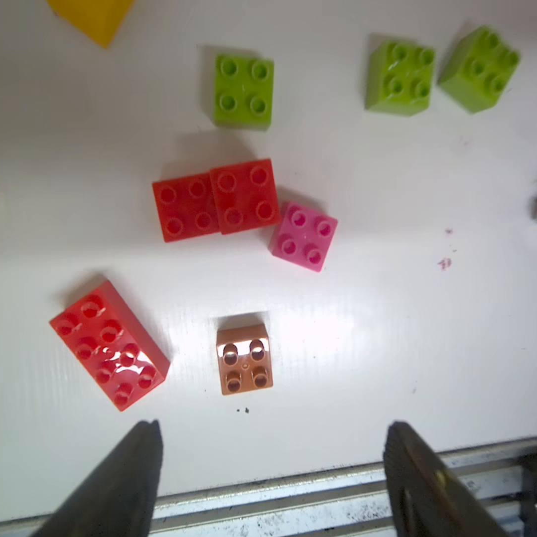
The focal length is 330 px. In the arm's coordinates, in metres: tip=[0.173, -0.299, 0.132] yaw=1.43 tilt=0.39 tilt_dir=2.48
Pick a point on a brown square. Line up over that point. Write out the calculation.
Brown square: at (243, 361)
Spot straight below the gripper: (237, 311)
Offset right in the picture: about 0.003 m
Offset up in the picture: about -0.025 m
Picture right, in the arm's axes = (cos(yaw), sin(yaw)) = (cos(1.43), sin(1.43)) = (0.140, 0.990)
Picture up, in the arm's axes = (-sin(yaw), cos(yaw)) = (-0.990, 0.140)
Move = offset right * picture right + offset up * picture up = 0.003 * (0.140, 0.990) + (-0.025) * (-0.990, 0.140) = (0.025, -0.001) m
Target = tip + move = (0.173, -0.299) + (0.025, -0.001) = (0.198, -0.300) m
Distance to move = sqrt(0.025^2 + (-0.001)^2) = 0.025 m
Lined up to begin with (within 0.02 m)? 0.025 >= 0.02, so no
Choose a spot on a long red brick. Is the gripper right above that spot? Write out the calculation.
Long red brick: at (108, 346)
Spot straight below the gripper: (237, 311)
Offset right in the picture: about -0.070 m
Offset up in the picture: about -0.009 m
Picture right, in the arm's axes = (cos(yaw), sin(yaw)) = (cos(1.43), sin(1.43)) = (0.140, 0.990)
Picture up, in the arm's axes = (-sin(yaw), cos(yaw)) = (-0.990, 0.140)
Move = offset right * picture right + offset up * picture up = -0.070 * (0.140, 0.990) + (-0.009) * (-0.990, 0.140) = (-0.001, -0.071) m
Target = tip + move = (0.173, -0.299) + (-0.001, -0.071) = (0.172, -0.370) m
Distance to move = sqrt((-0.001)^2 + (-0.071)^2) = 0.071 m
Lined up (within 0.02 m)? 0.071 >= 0.02, so no
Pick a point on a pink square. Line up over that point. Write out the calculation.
Pink square: at (303, 235)
Spot straight below the gripper: (237, 311)
Offset right in the picture: about 0.037 m
Offset up in the picture: about 0.046 m
Picture right, in the arm's axes = (cos(yaw), sin(yaw)) = (cos(1.43), sin(1.43)) = (0.140, 0.990)
Picture up, in the arm's axes = (-sin(yaw), cos(yaw)) = (-0.990, 0.140)
Move = offset right * picture right + offset up * picture up = 0.037 * (0.140, 0.990) + 0.046 * (-0.990, 0.140) = (-0.040, 0.043) m
Target = tip + move = (0.173, -0.299) + (-0.040, 0.043) = (0.133, -0.256) m
Distance to move = sqrt((-0.040)^2 + 0.043^2) = 0.059 m
Lined up to begin with (within 0.02 m)? 0.059 >= 0.02, so no
